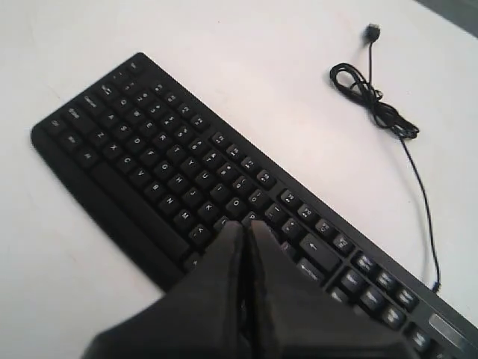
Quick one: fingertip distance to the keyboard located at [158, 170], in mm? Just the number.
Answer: 225
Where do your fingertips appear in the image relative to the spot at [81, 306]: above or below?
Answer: above
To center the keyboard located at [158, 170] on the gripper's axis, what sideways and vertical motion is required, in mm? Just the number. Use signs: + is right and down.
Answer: (-71, 47)
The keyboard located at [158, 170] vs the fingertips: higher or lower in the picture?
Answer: higher
